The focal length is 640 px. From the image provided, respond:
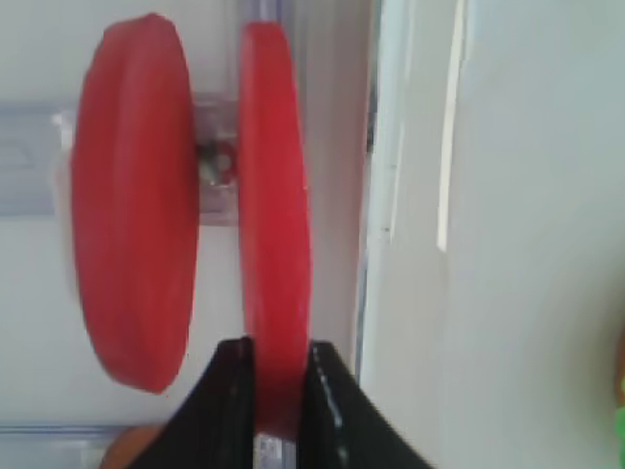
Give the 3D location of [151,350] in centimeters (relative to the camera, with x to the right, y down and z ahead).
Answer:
(-2.9, 2.1, 11.4)

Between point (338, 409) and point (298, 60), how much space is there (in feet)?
0.355

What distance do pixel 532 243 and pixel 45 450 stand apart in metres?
0.181

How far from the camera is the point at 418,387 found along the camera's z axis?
22.1 centimetres

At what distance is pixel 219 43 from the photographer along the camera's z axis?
0.559ft

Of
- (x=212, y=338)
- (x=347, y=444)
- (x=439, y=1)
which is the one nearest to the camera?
(x=347, y=444)

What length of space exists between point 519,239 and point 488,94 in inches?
1.82

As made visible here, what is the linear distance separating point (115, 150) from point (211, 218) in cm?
9.1

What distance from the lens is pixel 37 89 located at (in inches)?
6.86

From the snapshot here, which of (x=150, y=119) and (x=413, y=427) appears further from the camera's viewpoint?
(x=413, y=427)

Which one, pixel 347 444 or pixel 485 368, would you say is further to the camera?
pixel 485 368

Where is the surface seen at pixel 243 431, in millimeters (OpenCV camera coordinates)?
(-10, 28, 90)

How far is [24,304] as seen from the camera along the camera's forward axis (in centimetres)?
20.4

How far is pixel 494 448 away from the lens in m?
0.234

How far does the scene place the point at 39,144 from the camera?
18.1cm

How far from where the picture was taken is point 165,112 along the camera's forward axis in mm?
127

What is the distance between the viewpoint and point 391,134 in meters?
0.182

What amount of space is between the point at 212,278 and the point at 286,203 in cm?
11.1

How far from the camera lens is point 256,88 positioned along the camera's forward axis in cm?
10.1

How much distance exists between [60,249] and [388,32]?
0.117m

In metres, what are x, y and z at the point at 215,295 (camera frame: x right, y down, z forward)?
(-0.031, 0.020, 0.204)

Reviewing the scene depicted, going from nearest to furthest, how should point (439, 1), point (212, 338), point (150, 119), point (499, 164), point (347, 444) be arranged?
1. point (347, 444)
2. point (150, 119)
3. point (439, 1)
4. point (499, 164)
5. point (212, 338)

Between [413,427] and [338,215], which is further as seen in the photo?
[413,427]
